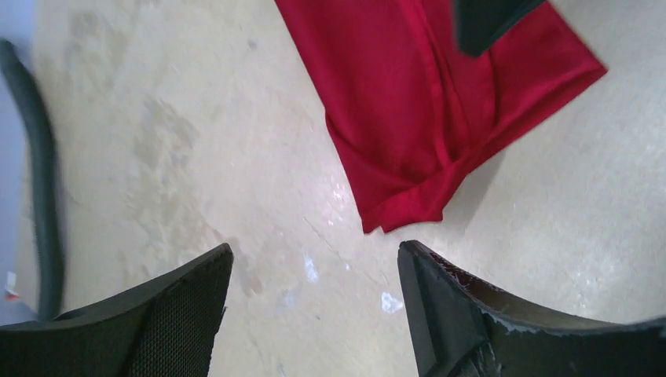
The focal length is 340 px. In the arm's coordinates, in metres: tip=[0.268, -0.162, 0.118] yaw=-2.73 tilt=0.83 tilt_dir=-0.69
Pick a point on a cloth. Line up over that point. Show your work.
Cloth: at (431, 106)
Where the gripper would land: (381, 217)
Offset right in the image ≈ 0.026 m
Offset up in the image ≈ 0.073 m
Image right, in the arm's axes = (cos(yaw), sin(yaw)) = (cos(-2.73), sin(-2.73)) = (-0.916, -0.400)
Image up, in the arm's axes = (-sin(yaw), cos(yaw)) = (0.400, -0.916)
Move = offset right · image right + offset up · image up = 0.026 · (-0.916, -0.400) + 0.073 · (0.400, -0.916) = (0.005, -0.077) m
Target = tip + move = (0.268, -0.162) + (0.005, -0.077) = (0.273, -0.239) m
Distance to move = √(0.005² + (-0.077)²) = 0.077 m
Lined up before the move (within 0.02 m)? 0.077 ≥ 0.02, so no
